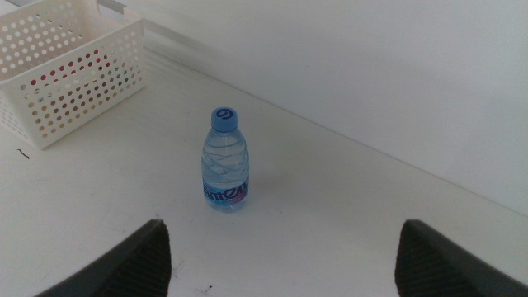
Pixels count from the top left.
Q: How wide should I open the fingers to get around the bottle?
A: About 6 centimeters, judging by the image.
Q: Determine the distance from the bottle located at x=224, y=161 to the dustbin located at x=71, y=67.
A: I get 29 centimeters.
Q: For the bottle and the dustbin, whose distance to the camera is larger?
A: The dustbin, I'd say.
